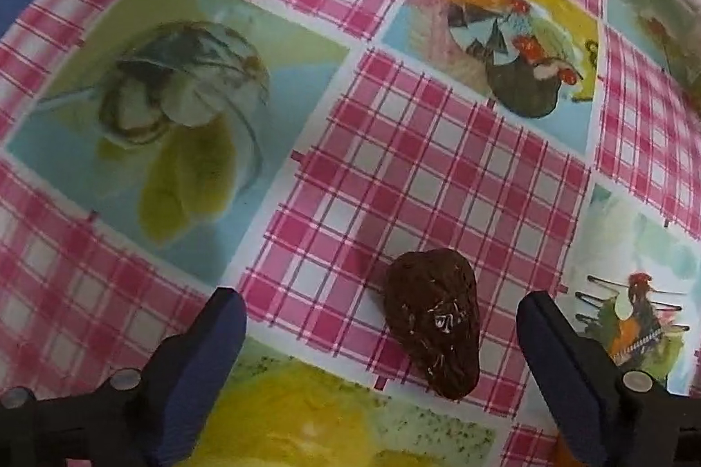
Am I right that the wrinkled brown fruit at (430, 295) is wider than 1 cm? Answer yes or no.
yes
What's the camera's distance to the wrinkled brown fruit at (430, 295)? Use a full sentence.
Looking through the camera, the wrinkled brown fruit at (430, 295) is about 130 mm away.
